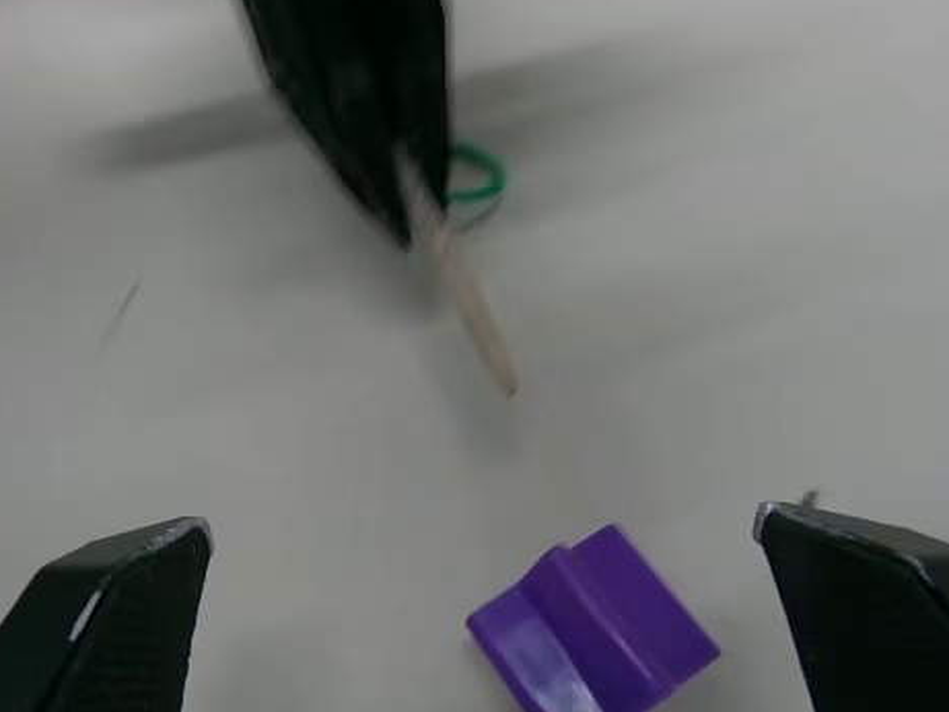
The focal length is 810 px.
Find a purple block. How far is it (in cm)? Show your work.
Location: (593, 643)
Endpoints: (515, 693), (663, 582)
Size in the image = √((663 − 515)² + (693 − 582)²) = 185 px
True size ≈ 3.0 cm
Distance = focal length × true size / size in the image = 810 × 3.0 / 185 = 13.1 cm
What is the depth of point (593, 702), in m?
0.125
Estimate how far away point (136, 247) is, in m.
0.192
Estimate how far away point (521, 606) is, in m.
0.137
